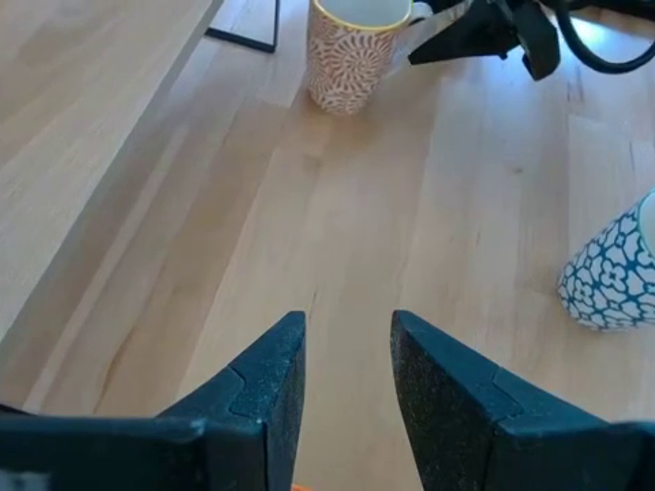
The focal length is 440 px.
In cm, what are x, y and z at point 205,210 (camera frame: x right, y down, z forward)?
(-10.5, -3.0, 37.3)

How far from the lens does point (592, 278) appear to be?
0.339m

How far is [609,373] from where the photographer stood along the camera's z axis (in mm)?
362

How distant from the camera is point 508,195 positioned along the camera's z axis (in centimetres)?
42.9

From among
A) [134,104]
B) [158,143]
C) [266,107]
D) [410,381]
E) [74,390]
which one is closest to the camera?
[410,381]

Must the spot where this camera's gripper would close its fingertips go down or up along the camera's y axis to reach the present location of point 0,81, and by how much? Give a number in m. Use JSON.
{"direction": "up", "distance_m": 0.106}

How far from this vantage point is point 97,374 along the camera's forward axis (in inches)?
11.86

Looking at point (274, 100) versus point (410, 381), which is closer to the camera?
point (410, 381)

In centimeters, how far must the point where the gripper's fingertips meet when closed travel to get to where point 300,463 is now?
22.8

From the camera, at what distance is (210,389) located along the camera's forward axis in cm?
6.5

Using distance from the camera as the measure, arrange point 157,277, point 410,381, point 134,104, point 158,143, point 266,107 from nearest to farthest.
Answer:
point 410,381
point 134,104
point 157,277
point 158,143
point 266,107

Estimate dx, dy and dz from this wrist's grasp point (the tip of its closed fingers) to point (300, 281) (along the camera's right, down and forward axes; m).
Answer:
(-0.027, 0.009, 0.247)

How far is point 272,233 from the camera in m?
0.372

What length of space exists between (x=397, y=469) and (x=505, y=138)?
336 mm

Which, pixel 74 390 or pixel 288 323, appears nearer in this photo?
pixel 288 323

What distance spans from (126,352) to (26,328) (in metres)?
0.143

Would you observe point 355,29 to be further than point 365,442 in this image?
Yes

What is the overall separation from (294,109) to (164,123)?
0.125 metres

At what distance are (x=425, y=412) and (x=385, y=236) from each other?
1.013 feet

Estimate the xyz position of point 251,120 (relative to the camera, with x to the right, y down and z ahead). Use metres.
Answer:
(-0.074, -0.121, 0.424)

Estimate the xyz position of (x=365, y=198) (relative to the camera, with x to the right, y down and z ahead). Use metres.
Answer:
(0.033, -0.042, 0.403)

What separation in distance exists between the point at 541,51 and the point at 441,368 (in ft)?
1.105

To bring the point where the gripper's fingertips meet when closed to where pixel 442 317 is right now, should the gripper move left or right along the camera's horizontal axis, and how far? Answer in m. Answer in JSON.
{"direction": "right", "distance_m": 0.088}

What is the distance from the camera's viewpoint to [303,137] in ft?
1.393

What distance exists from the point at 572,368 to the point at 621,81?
370 mm

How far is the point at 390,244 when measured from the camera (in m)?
0.385

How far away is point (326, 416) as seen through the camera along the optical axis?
313 mm
